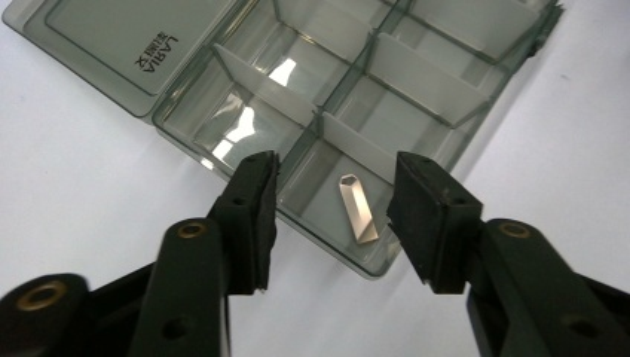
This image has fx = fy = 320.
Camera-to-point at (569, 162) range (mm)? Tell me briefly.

Around 185 mm.

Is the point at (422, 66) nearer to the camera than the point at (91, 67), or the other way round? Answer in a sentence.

The point at (422, 66) is closer to the camera.

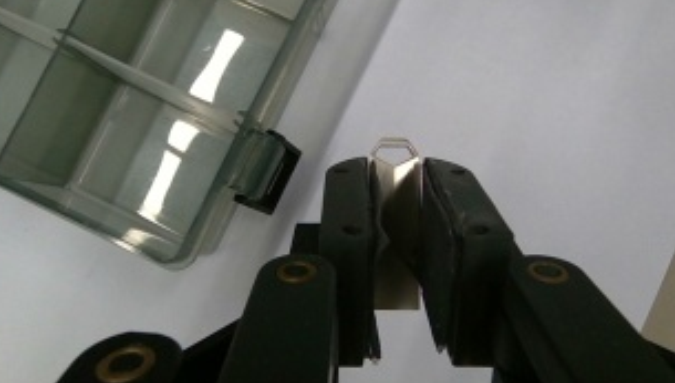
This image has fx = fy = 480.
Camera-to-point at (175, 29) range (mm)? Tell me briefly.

Around 196 mm.

